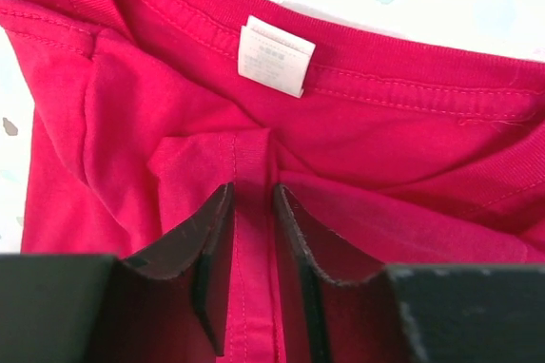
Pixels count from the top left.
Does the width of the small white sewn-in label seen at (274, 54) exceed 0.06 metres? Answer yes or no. no
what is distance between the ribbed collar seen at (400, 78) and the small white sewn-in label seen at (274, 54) Roughly 0.047 metres.
